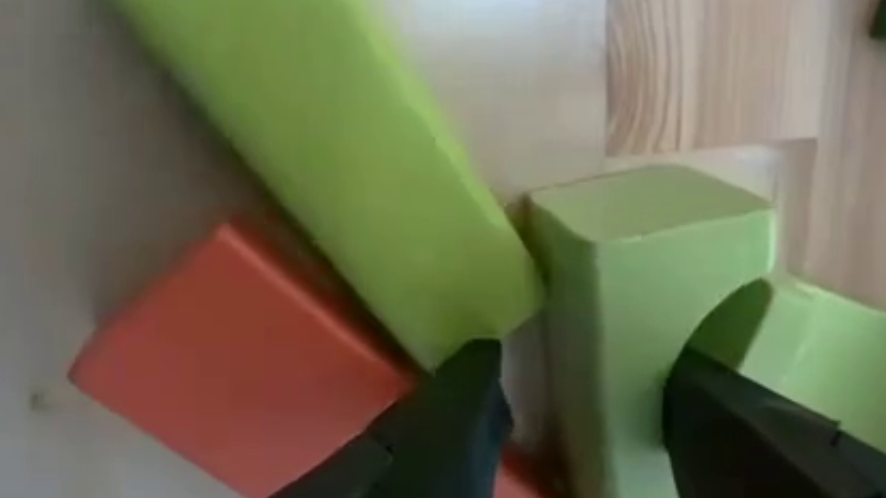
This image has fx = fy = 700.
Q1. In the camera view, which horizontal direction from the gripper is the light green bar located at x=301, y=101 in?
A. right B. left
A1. B

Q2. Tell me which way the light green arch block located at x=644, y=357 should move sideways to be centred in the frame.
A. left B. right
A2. A

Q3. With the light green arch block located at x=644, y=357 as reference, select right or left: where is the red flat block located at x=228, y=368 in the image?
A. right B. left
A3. B

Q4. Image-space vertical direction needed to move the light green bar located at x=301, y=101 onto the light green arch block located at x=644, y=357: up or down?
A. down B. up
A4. A

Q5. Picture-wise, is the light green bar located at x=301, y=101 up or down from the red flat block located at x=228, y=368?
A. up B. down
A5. A

